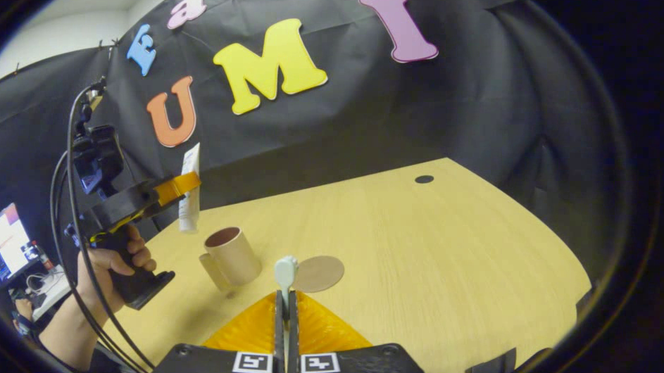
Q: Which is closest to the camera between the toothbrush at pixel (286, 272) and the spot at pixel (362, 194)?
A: toothbrush at pixel (286, 272)
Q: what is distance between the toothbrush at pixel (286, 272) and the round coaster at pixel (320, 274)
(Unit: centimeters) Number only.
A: 21.6
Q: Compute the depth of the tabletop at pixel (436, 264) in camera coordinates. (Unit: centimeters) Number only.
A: 28.4
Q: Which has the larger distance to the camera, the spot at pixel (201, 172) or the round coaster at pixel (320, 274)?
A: spot at pixel (201, 172)
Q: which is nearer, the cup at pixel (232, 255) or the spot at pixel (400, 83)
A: cup at pixel (232, 255)
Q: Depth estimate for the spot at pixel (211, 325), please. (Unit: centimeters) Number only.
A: 23.8
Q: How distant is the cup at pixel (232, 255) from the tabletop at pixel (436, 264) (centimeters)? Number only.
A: 30.3
